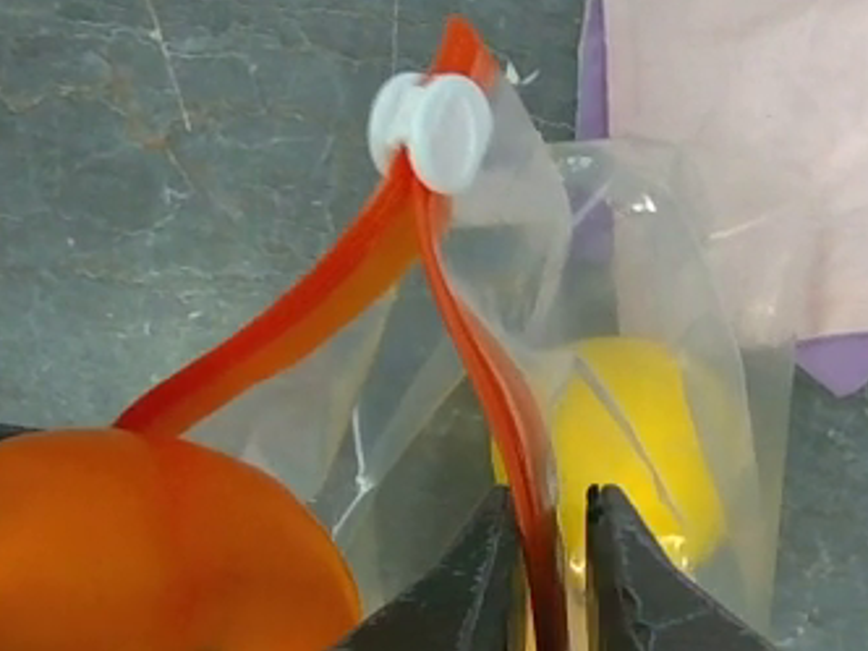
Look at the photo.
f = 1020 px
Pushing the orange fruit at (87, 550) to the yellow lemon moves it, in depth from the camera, farther
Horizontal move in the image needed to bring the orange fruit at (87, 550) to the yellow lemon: right.
